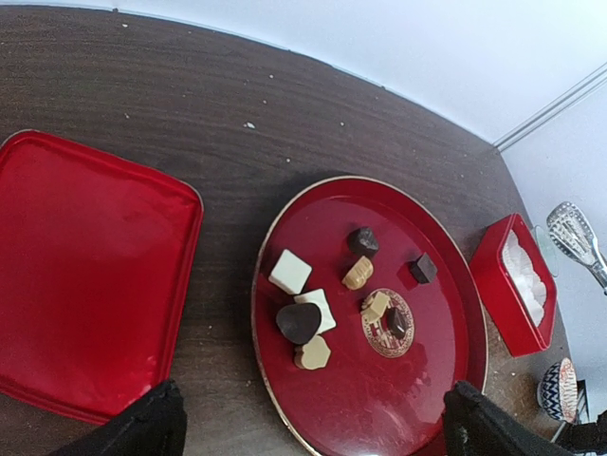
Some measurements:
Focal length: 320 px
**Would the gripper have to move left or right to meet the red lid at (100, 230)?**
left

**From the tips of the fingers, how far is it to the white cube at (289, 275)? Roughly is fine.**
about 16 centimeters

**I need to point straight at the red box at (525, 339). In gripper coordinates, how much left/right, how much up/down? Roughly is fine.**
right by 31 centimeters / down by 21 centimeters

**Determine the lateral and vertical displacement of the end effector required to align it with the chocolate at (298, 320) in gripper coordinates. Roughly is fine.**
left by 1 centimeter / down by 6 centimeters

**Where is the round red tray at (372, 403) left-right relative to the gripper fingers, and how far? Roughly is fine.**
right by 5 centimeters

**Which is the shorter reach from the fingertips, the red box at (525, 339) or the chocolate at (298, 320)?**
the chocolate

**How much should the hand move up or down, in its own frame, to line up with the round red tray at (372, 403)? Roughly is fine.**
down by 15 centimeters

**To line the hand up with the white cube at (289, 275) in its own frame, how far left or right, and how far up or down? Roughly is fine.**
left by 2 centimeters / down by 4 centimeters

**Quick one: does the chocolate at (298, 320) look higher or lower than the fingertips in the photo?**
higher

